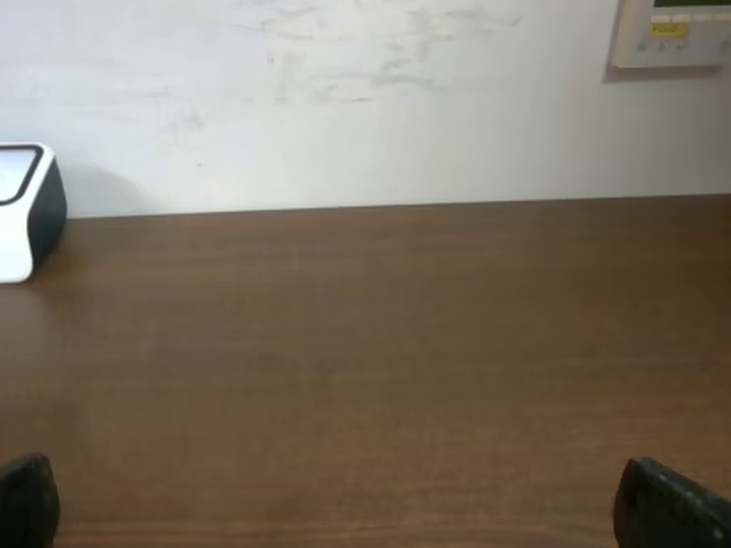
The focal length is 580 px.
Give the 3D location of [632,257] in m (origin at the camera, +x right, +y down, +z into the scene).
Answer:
(0.248, -0.016, 0.551)

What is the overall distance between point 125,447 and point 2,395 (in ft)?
0.345

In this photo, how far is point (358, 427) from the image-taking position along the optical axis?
13.59 inches

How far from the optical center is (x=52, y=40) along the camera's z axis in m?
0.523

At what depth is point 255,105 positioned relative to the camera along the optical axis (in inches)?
22.72

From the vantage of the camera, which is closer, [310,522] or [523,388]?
[310,522]

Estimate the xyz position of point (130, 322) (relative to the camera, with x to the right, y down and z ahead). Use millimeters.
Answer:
(-182, 38, 437)

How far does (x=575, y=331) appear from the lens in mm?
439

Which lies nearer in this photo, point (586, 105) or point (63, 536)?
point (63, 536)

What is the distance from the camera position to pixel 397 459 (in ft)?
1.062

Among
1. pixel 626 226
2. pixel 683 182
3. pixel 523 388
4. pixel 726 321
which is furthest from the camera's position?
pixel 683 182

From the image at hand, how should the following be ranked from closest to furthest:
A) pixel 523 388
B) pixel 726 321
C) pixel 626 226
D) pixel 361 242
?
pixel 523 388
pixel 726 321
pixel 361 242
pixel 626 226

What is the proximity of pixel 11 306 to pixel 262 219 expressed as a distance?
0.819 feet

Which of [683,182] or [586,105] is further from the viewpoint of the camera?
[683,182]

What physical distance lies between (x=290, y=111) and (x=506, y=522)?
1.436 feet

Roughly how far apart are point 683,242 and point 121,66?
1.875 ft

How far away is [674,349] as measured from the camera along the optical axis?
423 millimetres

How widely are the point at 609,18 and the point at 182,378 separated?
0.528 metres

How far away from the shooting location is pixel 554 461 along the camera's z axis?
0.327 m

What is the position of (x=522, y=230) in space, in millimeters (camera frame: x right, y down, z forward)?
(157, -44, 593)

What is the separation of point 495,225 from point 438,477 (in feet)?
1.134

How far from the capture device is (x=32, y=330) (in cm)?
42.4

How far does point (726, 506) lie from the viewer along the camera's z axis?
0.252 ft
